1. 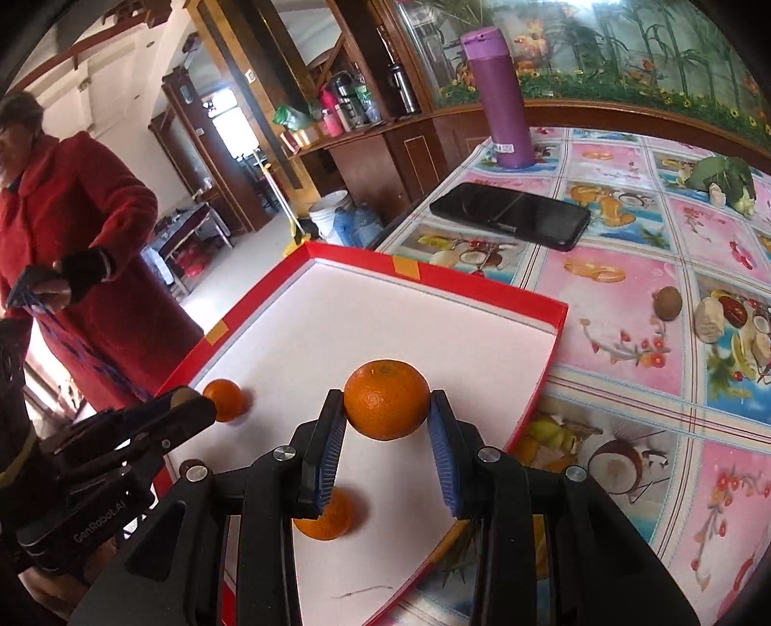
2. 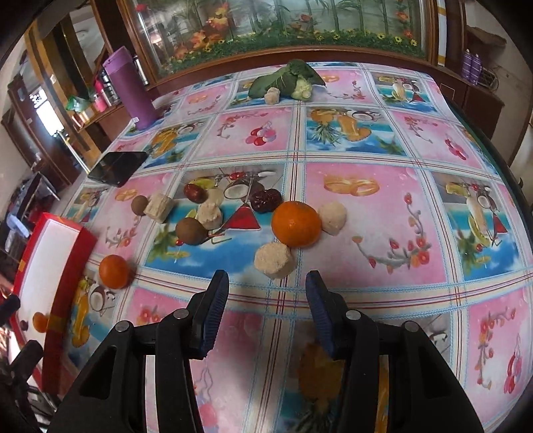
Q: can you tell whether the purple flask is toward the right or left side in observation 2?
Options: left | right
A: left
